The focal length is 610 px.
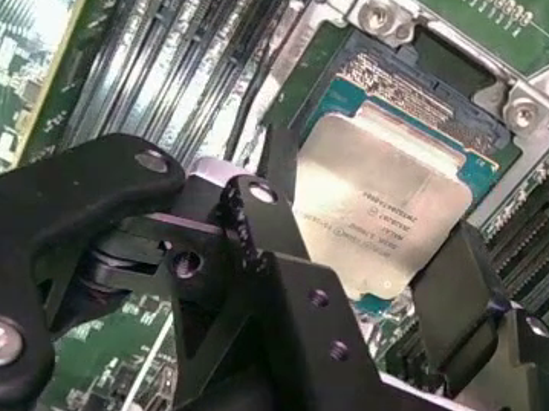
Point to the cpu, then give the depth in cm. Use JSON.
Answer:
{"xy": [376, 213], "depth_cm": 14.5}

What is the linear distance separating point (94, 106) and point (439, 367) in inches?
4.37

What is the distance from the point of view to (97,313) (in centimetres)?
10.0

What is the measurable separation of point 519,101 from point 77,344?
162mm

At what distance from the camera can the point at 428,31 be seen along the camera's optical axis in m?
0.151

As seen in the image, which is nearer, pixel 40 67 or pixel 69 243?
pixel 69 243

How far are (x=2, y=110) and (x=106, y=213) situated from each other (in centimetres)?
9.8

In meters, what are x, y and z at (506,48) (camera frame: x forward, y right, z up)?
(0.153, 0.060, 0.041)

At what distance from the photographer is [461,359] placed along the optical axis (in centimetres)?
12.2

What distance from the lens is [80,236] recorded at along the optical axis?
87mm

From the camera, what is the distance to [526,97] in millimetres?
154

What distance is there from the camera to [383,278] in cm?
15.4

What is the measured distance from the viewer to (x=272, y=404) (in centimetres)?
7.3

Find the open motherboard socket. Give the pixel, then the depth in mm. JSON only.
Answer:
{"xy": [432, 86], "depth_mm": 157}

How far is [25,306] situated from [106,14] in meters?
0.096

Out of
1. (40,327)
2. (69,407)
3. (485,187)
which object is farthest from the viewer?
(69,407)

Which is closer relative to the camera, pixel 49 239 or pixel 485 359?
pixel 49 239

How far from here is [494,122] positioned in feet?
0.522

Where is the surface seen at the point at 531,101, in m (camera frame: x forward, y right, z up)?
(0.154, 0.067, 0.027)
